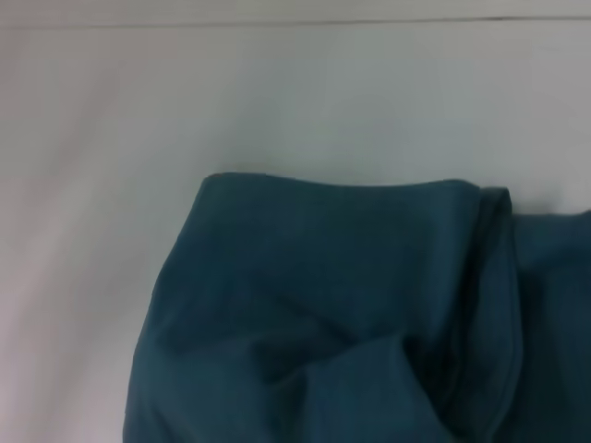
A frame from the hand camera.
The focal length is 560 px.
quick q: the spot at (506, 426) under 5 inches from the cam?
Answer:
No
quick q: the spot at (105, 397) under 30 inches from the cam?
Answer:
Yes
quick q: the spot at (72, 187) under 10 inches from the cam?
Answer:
No
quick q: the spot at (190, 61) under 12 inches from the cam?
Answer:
No
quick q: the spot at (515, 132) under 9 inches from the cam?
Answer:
No
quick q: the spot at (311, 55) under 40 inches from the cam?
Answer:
Yes
